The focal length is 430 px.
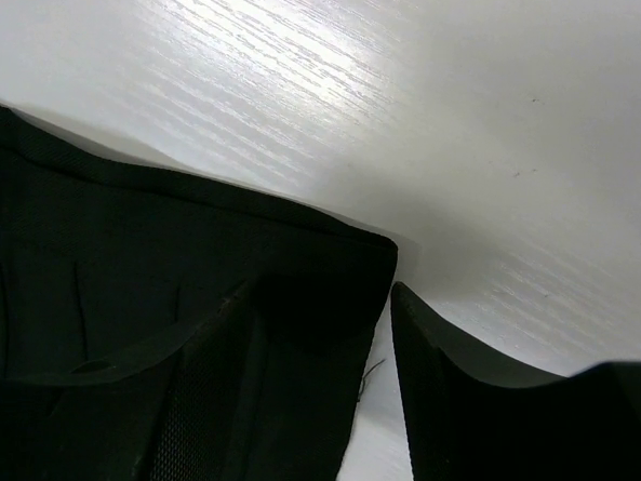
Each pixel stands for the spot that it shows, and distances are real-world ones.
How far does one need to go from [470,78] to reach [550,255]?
6.2cm

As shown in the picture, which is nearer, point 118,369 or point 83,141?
point 118,369

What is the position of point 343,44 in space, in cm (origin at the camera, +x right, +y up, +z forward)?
(0.7, 5.9, 12.7)

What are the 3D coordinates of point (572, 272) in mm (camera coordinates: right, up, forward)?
(82, -11, 134)

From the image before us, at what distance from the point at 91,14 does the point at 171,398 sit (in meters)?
0.130

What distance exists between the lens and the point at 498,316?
0.144 metres

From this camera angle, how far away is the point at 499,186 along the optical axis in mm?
130

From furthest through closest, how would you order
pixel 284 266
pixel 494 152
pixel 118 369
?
pixel 284 266, pixel 494 152, pixel 118 369

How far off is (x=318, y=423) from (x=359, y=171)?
104 mm

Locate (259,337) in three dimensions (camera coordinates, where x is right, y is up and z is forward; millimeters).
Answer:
(-23, -37, 163)

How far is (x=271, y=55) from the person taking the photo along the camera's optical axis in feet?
0.433

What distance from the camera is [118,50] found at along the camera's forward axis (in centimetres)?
14.3

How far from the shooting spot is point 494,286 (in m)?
0.141

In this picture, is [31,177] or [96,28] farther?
[31,177]

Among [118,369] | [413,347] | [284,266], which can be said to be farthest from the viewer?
[284,266]

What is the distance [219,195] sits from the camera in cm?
15.0

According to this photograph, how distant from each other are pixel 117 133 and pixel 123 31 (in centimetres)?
3.4

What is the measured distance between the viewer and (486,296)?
0.468 feet

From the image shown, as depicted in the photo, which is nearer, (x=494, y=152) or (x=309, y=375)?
(x=494, y=152)

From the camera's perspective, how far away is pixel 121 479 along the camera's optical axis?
0.066 metres

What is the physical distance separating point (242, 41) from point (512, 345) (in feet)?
0.447

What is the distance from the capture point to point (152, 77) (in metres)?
0.143

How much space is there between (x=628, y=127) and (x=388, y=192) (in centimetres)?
7.2
